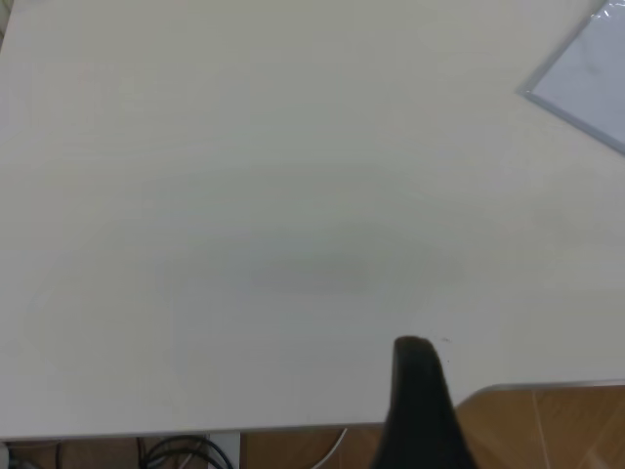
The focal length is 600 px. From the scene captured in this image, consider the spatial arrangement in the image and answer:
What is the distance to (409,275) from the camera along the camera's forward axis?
0.50 metres

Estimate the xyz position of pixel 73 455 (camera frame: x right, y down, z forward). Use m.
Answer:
(-0.491, 0.429, 1.208)

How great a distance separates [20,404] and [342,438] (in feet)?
2.84

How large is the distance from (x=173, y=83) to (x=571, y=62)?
0.39 m

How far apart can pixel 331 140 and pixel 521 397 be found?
910mm

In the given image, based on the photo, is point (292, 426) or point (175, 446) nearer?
point (292, 426)

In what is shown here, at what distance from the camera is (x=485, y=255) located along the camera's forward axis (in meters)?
0.50

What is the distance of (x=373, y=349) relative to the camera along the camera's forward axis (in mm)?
468

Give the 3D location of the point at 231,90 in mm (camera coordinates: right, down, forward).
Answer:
(-84, -146, 578)

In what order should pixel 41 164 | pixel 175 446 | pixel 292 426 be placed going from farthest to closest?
pixel 175 446 > pixel 41 164 > pixel 292 426

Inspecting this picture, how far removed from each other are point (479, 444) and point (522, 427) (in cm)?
9.9

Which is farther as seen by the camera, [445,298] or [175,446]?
[175,446]

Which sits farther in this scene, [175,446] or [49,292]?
[175,446]

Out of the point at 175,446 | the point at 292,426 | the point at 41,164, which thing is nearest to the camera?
the point at 292,426

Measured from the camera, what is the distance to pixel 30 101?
574mm

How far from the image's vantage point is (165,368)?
461 millimetres

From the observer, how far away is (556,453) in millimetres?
1221

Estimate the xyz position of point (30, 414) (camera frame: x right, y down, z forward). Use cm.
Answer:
(-21.3, 12.8, 44.7)

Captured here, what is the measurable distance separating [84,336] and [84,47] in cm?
30.1

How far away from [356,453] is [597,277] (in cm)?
84.2

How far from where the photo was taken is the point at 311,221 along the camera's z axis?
519 mm

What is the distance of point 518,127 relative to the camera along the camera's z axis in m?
0.56

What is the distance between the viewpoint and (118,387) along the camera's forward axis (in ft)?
1.49
